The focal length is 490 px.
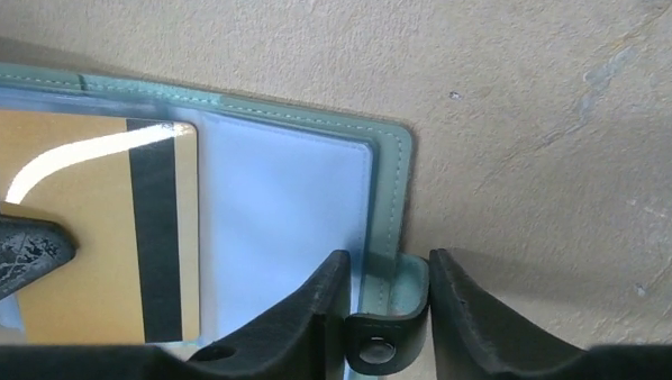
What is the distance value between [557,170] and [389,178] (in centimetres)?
4.8

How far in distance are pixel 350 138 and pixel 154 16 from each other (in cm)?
6.6

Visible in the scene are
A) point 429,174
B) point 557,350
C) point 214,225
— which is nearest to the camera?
point 557,350

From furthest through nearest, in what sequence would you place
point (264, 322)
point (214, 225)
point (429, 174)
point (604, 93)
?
1. point (214, 225)
2. point (429, 174)
3. point (604, 93)
4. point (264, 322)

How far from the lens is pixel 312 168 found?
14.7 cm

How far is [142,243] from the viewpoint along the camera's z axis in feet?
0.541

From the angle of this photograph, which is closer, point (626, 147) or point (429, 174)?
point (626, 147)

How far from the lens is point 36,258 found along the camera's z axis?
15.7cm

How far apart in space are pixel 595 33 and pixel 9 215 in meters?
0.172

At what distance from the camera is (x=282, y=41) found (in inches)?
5.44

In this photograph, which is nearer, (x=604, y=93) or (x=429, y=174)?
(x=604, y=93)

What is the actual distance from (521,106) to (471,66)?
17 mm

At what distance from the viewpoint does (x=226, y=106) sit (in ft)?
0.496

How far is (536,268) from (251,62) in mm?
103

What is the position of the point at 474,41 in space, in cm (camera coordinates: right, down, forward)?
(3.5, -3.8, 12.2)

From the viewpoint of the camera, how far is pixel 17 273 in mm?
156

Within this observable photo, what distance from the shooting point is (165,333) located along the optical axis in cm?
17.9

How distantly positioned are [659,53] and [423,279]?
0.088 metres

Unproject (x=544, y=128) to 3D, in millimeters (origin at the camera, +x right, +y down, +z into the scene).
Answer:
(55, -16, 124)

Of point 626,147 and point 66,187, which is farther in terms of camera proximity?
point 66,187

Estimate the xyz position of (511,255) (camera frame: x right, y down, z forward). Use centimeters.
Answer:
(5.3, 2.0, 14.1)

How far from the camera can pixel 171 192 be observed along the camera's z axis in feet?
0.522

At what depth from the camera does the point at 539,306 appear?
0.145m
